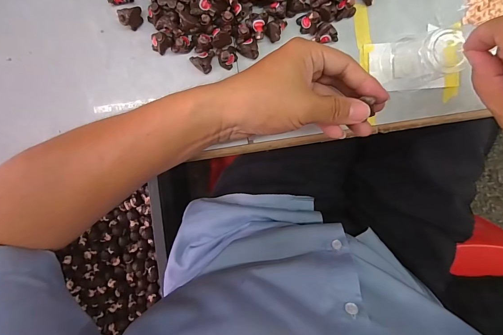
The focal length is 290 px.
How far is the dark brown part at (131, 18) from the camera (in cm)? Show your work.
Edge pixels: (118, 18), (143, 18)
True span ~ 2.4 cm
Span in the image = 143 - 118 = 25 px
Distance from the camera = focal length * true span / span in the image = 290 * 2.4 / 25 = 27.8 cm
